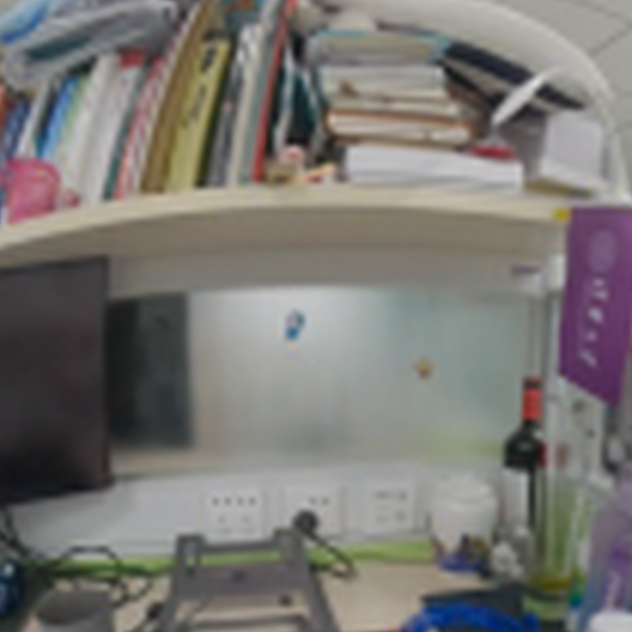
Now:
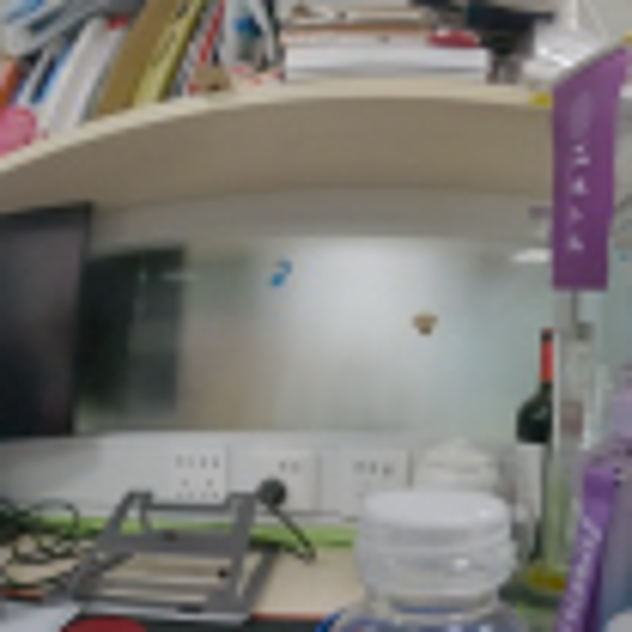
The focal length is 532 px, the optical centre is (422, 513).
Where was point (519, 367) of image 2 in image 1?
[503, 405]
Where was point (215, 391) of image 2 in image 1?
[238, 435]
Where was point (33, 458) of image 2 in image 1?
[65, 512]
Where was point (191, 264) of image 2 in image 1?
[205, 314]
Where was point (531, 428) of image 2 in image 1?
[517, 457]
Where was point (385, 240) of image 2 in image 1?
[389, 295]
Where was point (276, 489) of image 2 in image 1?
[310, 518]
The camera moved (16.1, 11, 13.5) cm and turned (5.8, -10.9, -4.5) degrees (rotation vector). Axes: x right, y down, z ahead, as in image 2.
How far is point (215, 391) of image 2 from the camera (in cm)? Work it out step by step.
Match in image 1: (238, 435)
Lens distortion: too large to triangulate
Estimated depth ~ 65.0 cm
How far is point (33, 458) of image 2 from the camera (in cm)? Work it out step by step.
Match in image 1: (65, 512)
Lens distortion: too large to triangulate
Estimated depth ~ 62.7 cm
